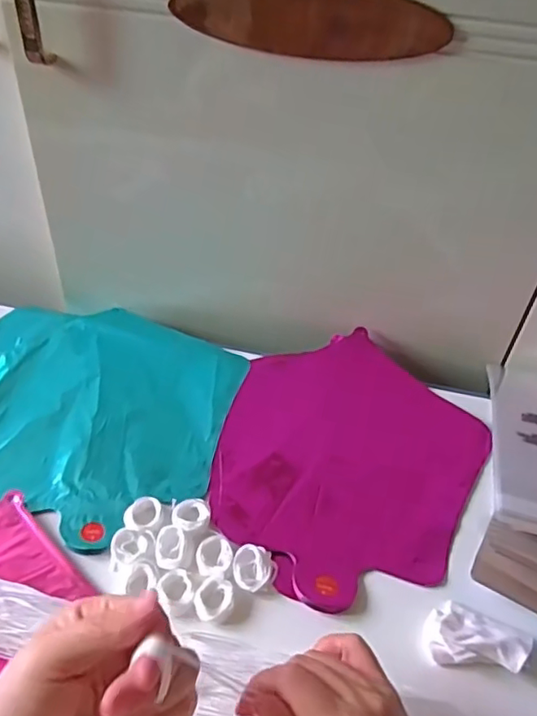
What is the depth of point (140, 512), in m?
0.410
